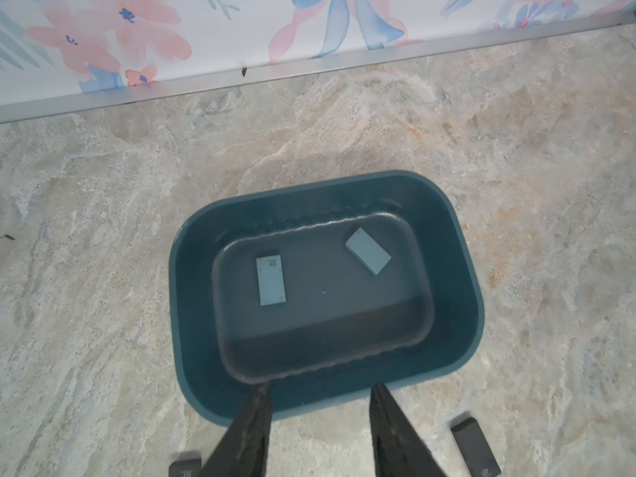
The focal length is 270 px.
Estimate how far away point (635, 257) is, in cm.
31.2
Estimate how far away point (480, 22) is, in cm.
38.6
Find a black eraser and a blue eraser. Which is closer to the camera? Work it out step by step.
Black eraser: at (469, 436), depth ≈ 24.8 cm
Blue eraser: at (365, 249), depth ≈ 27.7 cm
Compare the depths: 24.8 < 27.7
Answer: black eraser
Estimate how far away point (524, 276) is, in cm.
29.7
